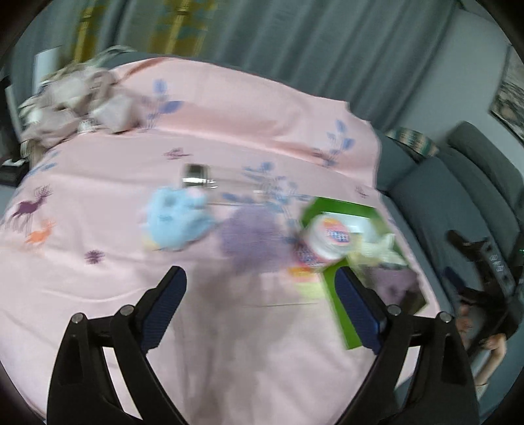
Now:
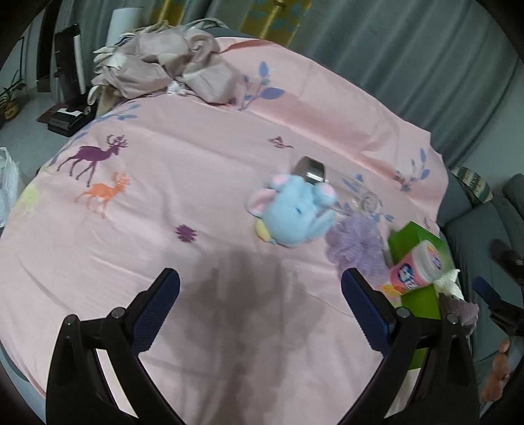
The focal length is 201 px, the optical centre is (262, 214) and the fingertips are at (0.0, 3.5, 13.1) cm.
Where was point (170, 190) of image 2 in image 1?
[82, 224]
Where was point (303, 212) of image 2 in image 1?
[174, 218]
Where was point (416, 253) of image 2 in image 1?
[312, 231]
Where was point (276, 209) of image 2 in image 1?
[149, 221]
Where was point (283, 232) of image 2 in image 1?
[159, 239]
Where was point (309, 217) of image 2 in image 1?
[182, 221]
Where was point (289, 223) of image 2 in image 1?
[160, 231]
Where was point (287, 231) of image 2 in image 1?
[162, 239]
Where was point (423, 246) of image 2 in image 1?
[317, 223]
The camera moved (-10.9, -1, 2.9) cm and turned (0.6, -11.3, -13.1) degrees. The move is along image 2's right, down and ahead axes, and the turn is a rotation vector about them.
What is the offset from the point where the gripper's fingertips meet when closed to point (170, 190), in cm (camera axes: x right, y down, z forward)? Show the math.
Same point in image 1: (82, 224)
Lens distortion: too large to triangulate
Depth ≈ 23.6 cm
Right of the camera ≈ -11.8 cm
Down from the camera ≈ -3.0 cm
From the fingertips = (right, down, depth) - fingertips = (-11.8, -3.0, 23.6) - (0.0, 3.5, 13.1) = (-11.8, -6.5, 10.5) cm
Between the fingers? no
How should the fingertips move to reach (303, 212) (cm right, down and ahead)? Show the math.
Same point in image 1: (174, 218)
Lens distortion: too large to triangulate
Depth ≈ 22.3 cm
Right of the camera = (x - centre x) * depth / focal length = (303 - 262) * 22.3 / 201 = 4.5 cm
Down from the camera = (y - centre y) * depth / focal length = (212 - 214) * 22.3 / 201 = -0.2 cm
From the fingertips = (right, down, depth) - fingertips = (4.5, -0.2, 22.3) - (0.0, 3.5, 13.1) = (4.5, -3.7, 9.2) cm
Between the fingers? no
